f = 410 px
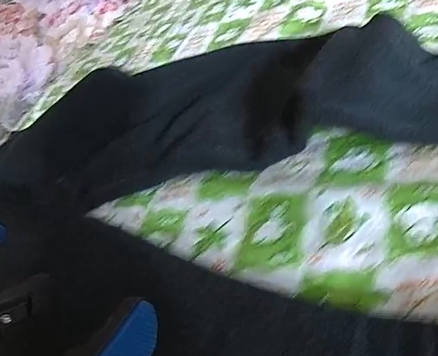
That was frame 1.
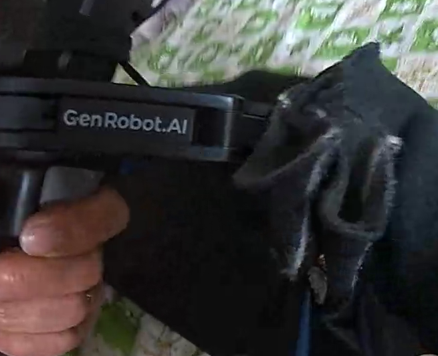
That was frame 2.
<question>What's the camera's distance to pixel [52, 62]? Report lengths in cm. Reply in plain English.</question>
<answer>Its depth is about 12.7 cm.</answer>
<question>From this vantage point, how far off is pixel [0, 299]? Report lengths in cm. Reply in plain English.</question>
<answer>Depth: 14.7 cm.</answer>
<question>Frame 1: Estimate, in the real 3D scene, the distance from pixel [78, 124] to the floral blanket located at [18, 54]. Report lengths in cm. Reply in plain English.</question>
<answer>They're about 33.4 cm apart.</answer>
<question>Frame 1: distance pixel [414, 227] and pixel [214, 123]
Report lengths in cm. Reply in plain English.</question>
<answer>About 17.0 cm.</answer>
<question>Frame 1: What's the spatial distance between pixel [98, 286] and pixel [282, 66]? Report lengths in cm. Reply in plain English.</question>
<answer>Somewhere around 20.7 cm.</answer>
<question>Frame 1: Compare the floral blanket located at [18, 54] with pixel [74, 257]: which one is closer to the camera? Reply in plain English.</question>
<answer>I'd say pixel [74, 257].</answer>
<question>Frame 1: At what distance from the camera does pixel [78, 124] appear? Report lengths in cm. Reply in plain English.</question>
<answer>About 36.0 cm from the camera.</answer>
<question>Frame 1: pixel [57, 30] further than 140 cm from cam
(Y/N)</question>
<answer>N</answer>
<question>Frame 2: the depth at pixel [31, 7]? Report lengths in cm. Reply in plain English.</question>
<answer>Somewhere near 11.7 cm.</answer>
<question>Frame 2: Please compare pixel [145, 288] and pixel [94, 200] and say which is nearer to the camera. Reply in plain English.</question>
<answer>pixel [94, 200]</answer>
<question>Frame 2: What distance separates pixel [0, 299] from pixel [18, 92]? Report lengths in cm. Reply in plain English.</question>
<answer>Best guess: 9.0 cm.</answer>
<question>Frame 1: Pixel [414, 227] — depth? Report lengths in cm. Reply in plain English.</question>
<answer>The camera is 16.9 cm from pixel [414, 227].</answer>
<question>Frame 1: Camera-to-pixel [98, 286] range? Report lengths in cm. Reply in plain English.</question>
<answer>Roughly 24.1 cm from the viewpoint.</answer>
